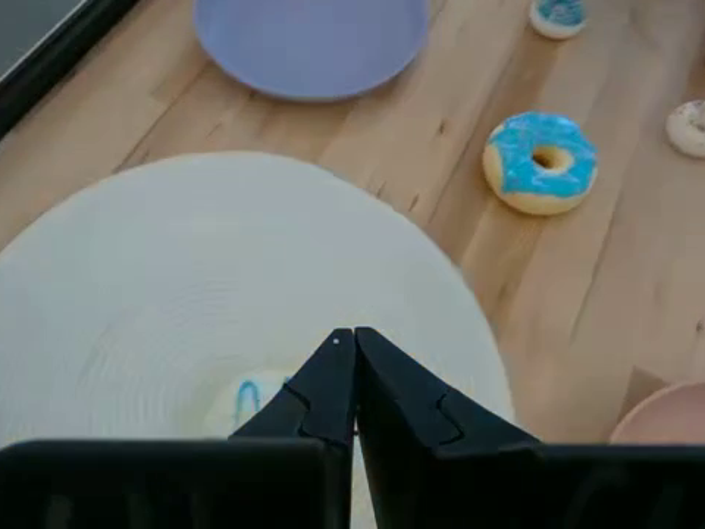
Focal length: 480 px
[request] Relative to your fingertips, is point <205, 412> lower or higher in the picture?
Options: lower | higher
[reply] lower
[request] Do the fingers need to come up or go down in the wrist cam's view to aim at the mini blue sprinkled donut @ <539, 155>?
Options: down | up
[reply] up
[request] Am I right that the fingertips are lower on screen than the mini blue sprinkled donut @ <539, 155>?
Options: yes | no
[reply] yes
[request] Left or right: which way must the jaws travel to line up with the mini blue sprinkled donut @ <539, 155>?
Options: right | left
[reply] right
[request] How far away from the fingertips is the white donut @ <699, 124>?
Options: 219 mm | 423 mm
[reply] 423 mm
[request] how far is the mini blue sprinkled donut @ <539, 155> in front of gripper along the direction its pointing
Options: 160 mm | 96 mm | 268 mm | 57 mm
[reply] 268 mm
